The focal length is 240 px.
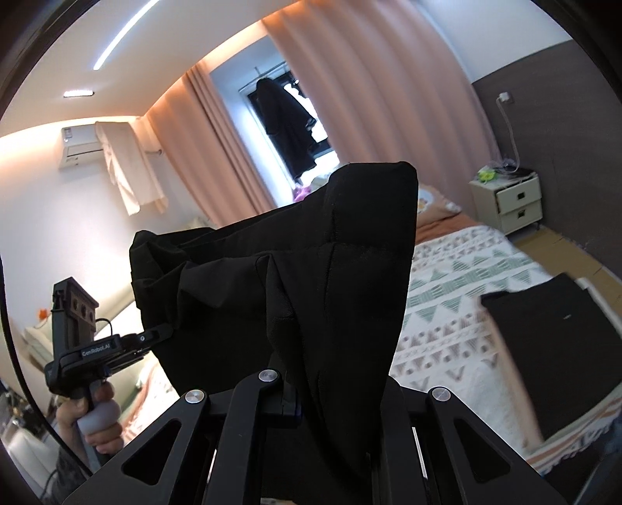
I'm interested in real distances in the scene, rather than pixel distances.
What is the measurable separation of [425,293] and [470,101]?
5.471 feet

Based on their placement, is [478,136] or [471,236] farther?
[478,136]

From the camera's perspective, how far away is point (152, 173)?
1.600 meters

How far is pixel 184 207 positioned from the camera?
2050 mm

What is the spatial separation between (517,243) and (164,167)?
3081mm

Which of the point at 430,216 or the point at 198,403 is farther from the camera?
the point at 430,216

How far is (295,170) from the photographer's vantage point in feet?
6.730

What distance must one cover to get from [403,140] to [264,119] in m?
1.217

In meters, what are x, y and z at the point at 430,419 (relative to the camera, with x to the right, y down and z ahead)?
(0.036, 0.047, 0.057)

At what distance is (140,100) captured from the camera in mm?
1281

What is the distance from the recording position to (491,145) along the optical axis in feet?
4.288

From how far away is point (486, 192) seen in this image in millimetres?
1228

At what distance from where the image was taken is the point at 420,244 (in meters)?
0.944

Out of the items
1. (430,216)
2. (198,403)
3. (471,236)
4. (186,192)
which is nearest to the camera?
(198,403)

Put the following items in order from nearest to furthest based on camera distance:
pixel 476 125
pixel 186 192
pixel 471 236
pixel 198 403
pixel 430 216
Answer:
pixel 198 403 → pixel 471 236 → pixel 430 216 → pixel 476 125 → pixel 186 192

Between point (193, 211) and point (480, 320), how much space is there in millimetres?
2316

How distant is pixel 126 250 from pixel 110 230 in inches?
8.01

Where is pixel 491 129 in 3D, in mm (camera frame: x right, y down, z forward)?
(1393, -1077, 1257)

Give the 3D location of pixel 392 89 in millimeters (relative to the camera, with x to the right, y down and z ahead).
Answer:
(569, -1286, 1311)

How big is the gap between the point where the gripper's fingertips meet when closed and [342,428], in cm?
6.8

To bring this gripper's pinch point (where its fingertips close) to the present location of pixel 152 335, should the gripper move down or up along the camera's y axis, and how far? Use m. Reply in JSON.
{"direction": "down", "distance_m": 0.038}

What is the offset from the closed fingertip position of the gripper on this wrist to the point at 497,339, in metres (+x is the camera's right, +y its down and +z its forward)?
(0.389, 0.118, 0.255)

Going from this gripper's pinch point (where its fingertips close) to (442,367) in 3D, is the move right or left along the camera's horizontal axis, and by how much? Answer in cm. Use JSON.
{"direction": "right", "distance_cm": 27.5}

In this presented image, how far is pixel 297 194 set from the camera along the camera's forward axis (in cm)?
253.8

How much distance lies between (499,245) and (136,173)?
2308mm

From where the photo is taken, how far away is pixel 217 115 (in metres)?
1.576

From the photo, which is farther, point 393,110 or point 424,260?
point 393,110
